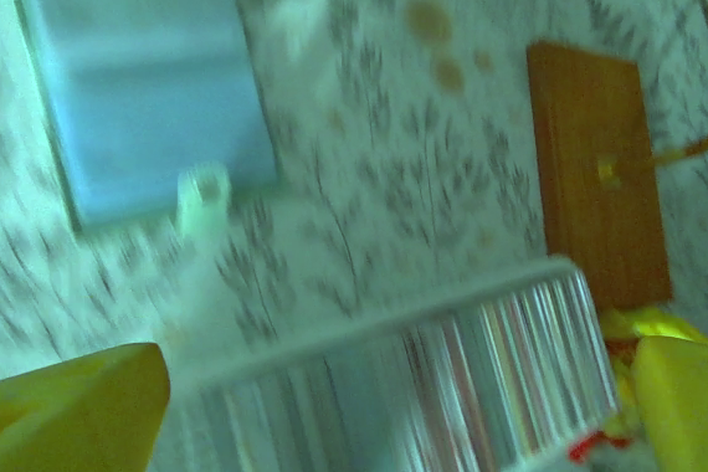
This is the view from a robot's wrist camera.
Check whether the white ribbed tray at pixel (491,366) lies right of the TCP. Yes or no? yes
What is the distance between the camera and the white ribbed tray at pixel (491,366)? Maybe 9.9 inches.
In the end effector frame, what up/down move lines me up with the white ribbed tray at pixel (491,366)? Moving 4.9 inches down aligns it.
